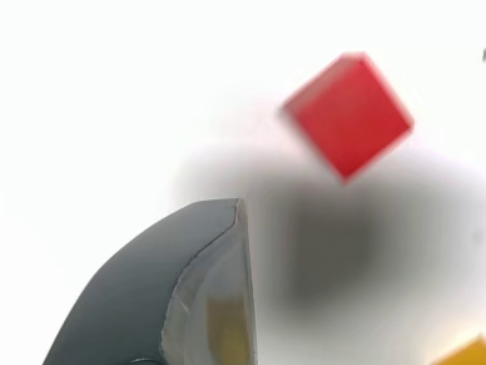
> What does the red cube at pixel (346, 111) measure across?
Maybe 4.0 centimetres.
> what is distance of the red cube at pixel (346, 111) to the camera
21.7 centimetres.
